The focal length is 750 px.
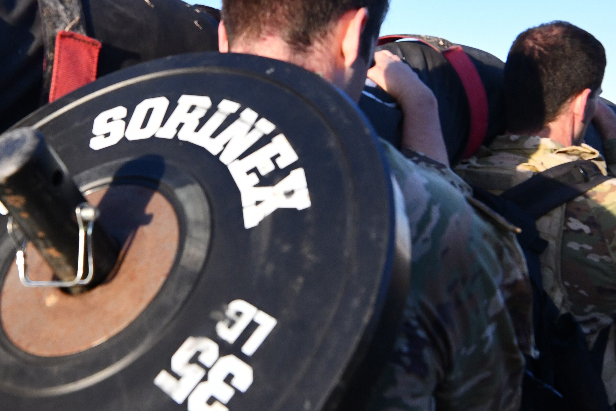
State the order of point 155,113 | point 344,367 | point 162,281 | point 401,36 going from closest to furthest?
1. point 344,367
2. point 162,281
3. point 155,113
4. point 401,36

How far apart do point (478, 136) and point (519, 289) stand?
1.61m

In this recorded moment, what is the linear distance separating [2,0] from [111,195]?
21.2 inches

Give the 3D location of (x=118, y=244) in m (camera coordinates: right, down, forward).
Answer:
(-0.28, 0.06, 1.08)

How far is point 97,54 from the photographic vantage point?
4.86 ft

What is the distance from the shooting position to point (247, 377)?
89cm

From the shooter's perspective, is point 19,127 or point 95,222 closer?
point 95,222

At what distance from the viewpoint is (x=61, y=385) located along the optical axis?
0.94 m

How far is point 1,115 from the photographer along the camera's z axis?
1412 millimetres

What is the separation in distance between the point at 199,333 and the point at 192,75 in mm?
468

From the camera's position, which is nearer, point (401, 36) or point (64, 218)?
point (64, 218)

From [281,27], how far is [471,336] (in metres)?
0.68

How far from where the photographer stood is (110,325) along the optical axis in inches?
39.0

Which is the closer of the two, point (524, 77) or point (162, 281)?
point (162, 281)

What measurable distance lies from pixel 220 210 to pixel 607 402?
207cm

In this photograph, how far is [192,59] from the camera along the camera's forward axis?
1213 mm

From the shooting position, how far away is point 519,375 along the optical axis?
151 centimetres

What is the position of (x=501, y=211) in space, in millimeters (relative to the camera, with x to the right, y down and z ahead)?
(623, 23, 2519)

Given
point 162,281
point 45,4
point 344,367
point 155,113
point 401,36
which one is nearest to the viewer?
point 344,367

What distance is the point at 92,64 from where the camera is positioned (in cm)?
148

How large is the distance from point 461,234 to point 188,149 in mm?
506

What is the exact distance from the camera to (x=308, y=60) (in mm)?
1473

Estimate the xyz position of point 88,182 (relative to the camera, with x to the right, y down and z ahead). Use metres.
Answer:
(-0.35, -0.04, 1.17)
